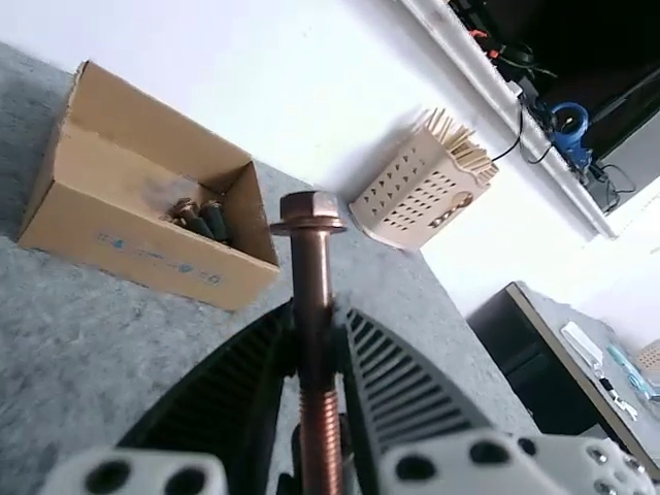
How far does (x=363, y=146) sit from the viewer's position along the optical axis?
655 millimetres

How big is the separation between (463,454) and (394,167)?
633 millimetres

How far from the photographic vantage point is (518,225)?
1.05 metres

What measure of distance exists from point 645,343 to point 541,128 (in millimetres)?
1637

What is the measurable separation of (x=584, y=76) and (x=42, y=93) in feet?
3.53

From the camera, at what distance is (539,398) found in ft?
4.30

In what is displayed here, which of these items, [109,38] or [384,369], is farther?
[109,38]

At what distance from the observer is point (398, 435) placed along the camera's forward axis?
80 millimetres

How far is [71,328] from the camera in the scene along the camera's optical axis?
0.797 ft

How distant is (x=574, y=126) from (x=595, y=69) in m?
0.17

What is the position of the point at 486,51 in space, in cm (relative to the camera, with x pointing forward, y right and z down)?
(66.3, 22.3, -27.9)

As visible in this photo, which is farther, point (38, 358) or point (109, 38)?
point (109, 38)

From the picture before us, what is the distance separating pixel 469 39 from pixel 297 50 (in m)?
0.21

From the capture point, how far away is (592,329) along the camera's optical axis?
5.407 ft

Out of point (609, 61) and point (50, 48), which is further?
point (609, 61)

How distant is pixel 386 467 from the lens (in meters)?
0.07

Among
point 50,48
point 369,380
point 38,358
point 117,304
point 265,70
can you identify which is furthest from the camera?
point 265,70

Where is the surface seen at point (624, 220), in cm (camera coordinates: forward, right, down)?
(134.6, 85.1, -7.9)

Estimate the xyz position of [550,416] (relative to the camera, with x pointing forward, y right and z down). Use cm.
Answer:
(128.4, 60.8, 46.3)

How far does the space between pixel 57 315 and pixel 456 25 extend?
500 millimetres

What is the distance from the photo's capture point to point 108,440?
21.5 cm

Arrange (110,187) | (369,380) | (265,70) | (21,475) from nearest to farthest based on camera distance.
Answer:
(369,380), (21,475), (110,187), (265,70)

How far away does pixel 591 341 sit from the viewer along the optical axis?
1467mm
